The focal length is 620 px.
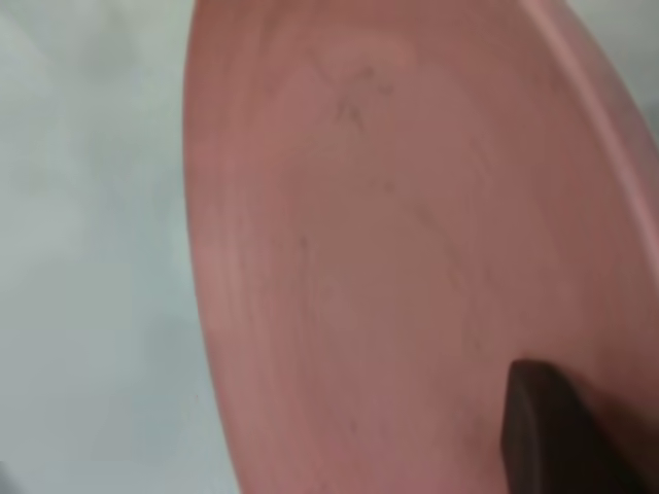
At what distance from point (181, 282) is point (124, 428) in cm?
7.5

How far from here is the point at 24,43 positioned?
41.3 centimetres

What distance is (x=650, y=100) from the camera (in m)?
0.307

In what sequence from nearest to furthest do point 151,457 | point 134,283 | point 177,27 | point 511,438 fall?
point 511,438, point 151,457, point 134,283, point 177,27

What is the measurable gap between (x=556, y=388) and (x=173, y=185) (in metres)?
0.273

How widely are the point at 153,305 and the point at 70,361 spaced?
0.049m

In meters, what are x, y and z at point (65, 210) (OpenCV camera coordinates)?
(-0.145, -0.024, 0.355)

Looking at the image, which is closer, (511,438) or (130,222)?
(511,438)

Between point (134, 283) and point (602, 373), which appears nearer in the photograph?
point (602, 373)

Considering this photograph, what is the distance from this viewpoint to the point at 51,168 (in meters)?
0.368

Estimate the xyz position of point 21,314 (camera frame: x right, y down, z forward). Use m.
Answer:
(-0.160, 0.033, 0.333)

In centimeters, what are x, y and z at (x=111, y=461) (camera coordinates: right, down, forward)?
(-9.9, 9.8, 29.4)

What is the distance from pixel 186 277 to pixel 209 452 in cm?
8.8

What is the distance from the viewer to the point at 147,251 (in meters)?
0.334

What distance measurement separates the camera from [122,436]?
29.8 centimetres

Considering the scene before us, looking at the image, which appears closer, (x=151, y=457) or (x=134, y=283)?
(x=151, y=457)

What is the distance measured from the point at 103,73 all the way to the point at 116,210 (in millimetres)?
98

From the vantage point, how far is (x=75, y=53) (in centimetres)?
39.9

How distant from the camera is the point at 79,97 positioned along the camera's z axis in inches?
15.17

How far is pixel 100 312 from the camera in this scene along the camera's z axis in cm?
32.5

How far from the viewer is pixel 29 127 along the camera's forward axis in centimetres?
38.4

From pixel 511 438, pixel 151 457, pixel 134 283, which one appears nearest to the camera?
pixel 511 438

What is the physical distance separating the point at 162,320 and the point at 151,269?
0.030 metres
